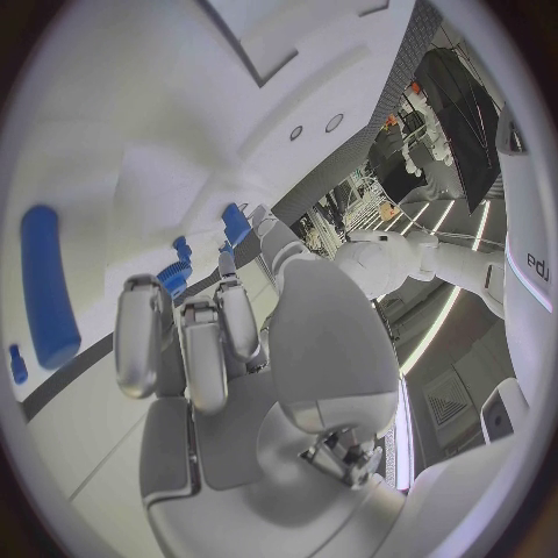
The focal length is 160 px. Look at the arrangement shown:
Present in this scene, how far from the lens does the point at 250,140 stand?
0.093 m

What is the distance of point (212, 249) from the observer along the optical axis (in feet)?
0.752

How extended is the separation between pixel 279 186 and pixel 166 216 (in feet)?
0.481

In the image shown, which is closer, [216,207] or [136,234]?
[136,234]

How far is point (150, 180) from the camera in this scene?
63 millimetres

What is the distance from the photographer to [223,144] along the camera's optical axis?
82 millimetres

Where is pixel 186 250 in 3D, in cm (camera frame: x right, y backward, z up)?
(-8.5, -13.9, 2.3)

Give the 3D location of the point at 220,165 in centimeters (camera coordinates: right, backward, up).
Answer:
(-3.8, -9.7, 6.5)

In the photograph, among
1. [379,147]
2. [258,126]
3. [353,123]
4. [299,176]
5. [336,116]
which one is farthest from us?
[379,147]

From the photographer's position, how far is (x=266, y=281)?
153.7 cm

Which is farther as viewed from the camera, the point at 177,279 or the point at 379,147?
the point at 379,147

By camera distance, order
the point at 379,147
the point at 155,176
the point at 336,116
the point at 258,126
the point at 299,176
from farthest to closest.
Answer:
1. the point at 379,147
2. the point at 299,176
3. the point at 336,116
4. the point at 258,126
5. the point at 155,176

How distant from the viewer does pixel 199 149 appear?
73mm

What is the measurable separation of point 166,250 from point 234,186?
0.272 feet

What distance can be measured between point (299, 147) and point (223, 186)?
83 millimetres

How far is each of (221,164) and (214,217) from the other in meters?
0.063

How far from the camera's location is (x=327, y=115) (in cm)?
10.8

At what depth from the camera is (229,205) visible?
0.489 feet

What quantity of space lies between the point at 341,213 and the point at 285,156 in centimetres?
66.4

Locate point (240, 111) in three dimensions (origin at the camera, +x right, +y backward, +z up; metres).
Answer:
(-0.019, -0.067, 0.075)

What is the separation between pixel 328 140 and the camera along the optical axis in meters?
0.153

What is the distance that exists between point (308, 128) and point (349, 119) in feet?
0.217

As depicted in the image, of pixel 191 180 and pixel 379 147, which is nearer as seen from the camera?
pixel 191 180
